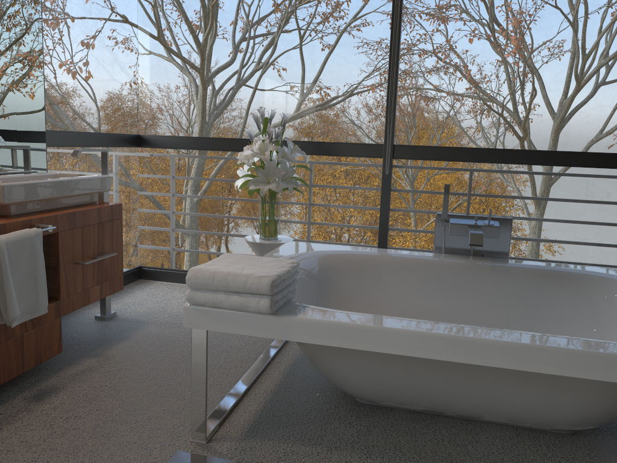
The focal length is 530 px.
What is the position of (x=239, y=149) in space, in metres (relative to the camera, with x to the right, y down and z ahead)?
(-0.48, -0.54, 3.72)

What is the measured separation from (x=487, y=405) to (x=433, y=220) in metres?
33.5

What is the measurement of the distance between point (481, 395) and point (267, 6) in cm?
497

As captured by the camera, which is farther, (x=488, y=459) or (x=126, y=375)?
(x=126, y=375)

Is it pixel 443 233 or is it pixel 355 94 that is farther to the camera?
pixel 355 94

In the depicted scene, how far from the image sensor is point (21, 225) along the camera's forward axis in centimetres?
220

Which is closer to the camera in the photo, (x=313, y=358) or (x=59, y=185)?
(x=313, y=358)

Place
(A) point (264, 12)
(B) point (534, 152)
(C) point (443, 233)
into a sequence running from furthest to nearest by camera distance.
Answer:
(A) point (264, 12) > (B) point (534, 152) > (C) point (443, 233)

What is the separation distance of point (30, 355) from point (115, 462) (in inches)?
31.7

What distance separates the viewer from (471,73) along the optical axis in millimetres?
4944

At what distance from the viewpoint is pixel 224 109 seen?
1709 cm

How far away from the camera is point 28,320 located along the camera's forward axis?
2.28 meters

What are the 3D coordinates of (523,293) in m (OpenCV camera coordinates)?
(1.06, 0.33, 2.63)

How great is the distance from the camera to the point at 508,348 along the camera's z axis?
1.59 meters

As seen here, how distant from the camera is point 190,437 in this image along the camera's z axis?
1.93 m

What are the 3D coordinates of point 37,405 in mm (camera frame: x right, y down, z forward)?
(-1071, 709, 2113)

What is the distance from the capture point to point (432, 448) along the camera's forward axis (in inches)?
75.7

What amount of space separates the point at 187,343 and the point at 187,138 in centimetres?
160

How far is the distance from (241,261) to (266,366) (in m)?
0.83

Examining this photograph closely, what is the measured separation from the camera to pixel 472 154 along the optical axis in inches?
132

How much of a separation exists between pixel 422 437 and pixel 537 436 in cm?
45

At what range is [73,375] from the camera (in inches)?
94.1

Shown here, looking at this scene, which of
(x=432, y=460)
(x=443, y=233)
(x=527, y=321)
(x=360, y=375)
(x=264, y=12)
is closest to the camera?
(x=432, y=460)
